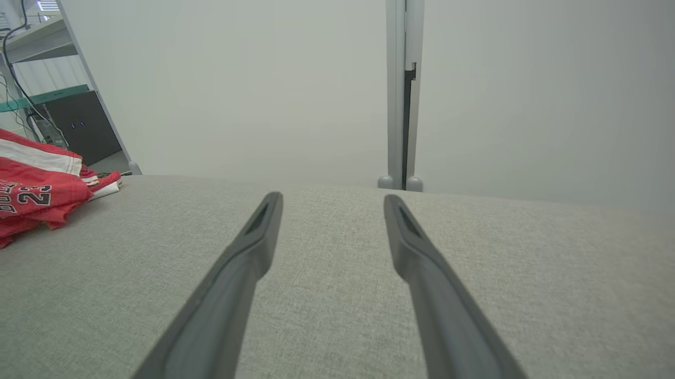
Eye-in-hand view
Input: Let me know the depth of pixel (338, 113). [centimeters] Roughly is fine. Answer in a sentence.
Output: Looking through the camera, pixel (338, 113) is about 62 cm away.
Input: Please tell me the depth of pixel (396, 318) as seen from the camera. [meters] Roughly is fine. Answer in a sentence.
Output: The distance from the camera to pixel (396, 318) is 0.18 m.
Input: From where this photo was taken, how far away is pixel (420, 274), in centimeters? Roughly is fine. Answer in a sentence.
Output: The range from the camera to pixel (420, 274) is 7 cm.
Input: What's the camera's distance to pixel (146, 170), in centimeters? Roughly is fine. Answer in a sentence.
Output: The camera is separated from pixel (146, 170) by 98 cm.
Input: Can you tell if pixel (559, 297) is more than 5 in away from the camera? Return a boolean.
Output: true
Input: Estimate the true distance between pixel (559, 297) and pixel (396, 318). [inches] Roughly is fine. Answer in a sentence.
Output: Measured point to point, pixel (559, 297) and pixel (396, 318) are 5 in apart.
